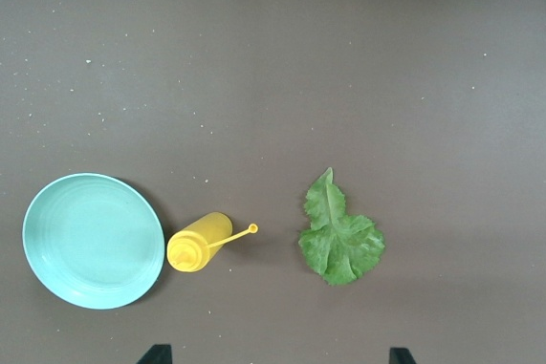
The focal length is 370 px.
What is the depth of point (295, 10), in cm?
49.3
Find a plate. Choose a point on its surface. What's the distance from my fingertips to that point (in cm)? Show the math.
Where the fingertips would meet: at (284, 355), depth ≈ 16.4 cm
Plate: at (94, 248), depth ≈ 54.1 cm
Forward = object depth - fingertip depth = 54.1 - 16.4 = 37.7 cm
Right of the fingertips ≈ -30.4 cm
Down from the fingertips ≈ -1.9 cm
Distance = √(forward² + right² + down²) = √(37.7² + (-30.4)² + (-1.9)²) = 48.5 cm
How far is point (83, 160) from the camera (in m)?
0.523
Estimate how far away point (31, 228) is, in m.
0.517
